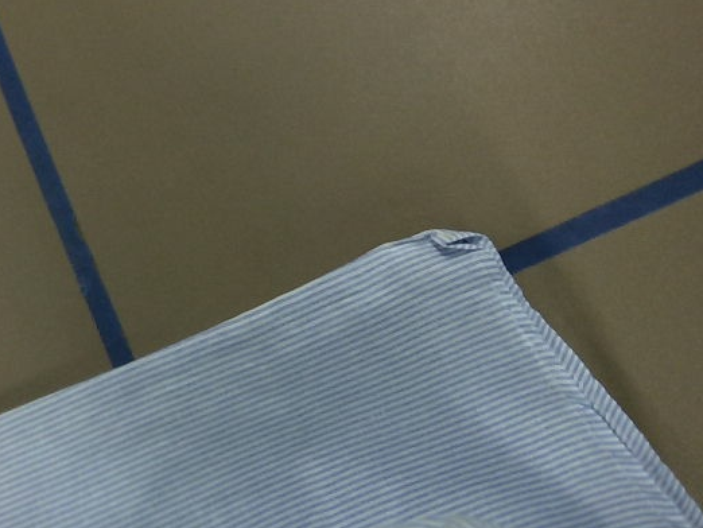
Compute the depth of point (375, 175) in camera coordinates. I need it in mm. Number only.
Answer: 234
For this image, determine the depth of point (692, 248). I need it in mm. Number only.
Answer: 218
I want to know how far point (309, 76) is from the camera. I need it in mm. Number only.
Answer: 240
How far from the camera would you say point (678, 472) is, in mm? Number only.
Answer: 216
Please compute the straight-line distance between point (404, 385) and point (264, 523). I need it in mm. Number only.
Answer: 73
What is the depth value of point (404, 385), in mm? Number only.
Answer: 222
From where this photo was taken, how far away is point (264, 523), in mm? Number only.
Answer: 230
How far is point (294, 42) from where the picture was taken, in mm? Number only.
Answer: 242
